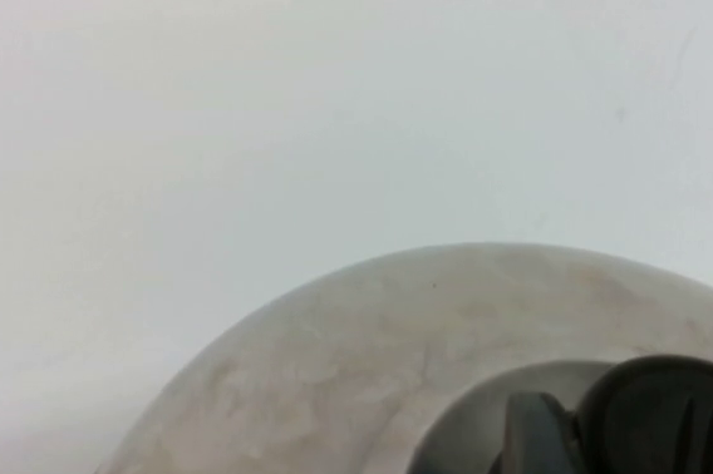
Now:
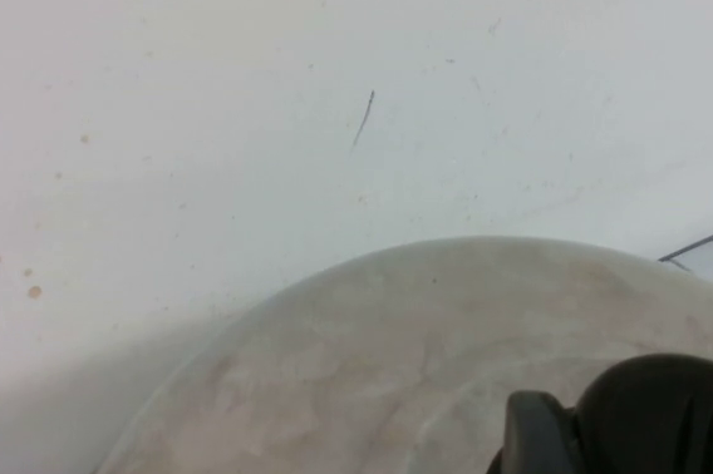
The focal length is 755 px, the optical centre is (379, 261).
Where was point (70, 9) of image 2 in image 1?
[305, 218]
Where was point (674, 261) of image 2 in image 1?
hidden
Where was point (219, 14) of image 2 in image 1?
[376, 220]
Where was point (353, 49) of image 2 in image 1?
[447, 239]
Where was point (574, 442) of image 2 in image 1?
on the gripper
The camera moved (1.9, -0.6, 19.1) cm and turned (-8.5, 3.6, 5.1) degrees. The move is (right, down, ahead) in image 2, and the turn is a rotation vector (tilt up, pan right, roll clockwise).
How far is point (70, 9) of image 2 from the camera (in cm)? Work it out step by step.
Match in image 1: (305, 218)
Lens distortion: small
Without the rotation = (305, 218) rotated by (8.5, -3.6, -5.1) degrees = (246, 112)
Parallax in x = 246 - 70 = 176 px
Pixels from centre = 246 - 379 = -133 px
Depth = (focal length × move right - pixels from centre × move ahead) / parallax = (755 × 1.9 - (-133) × 19.1) / 176 = (1434.5 - (-2540.3)) / 176 = 3974.8 / 176 = 22.6 cm
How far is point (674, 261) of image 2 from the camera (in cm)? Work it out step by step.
Match in image 1: hidden, so can't triangulate
Depth ≈ 54.4 cm
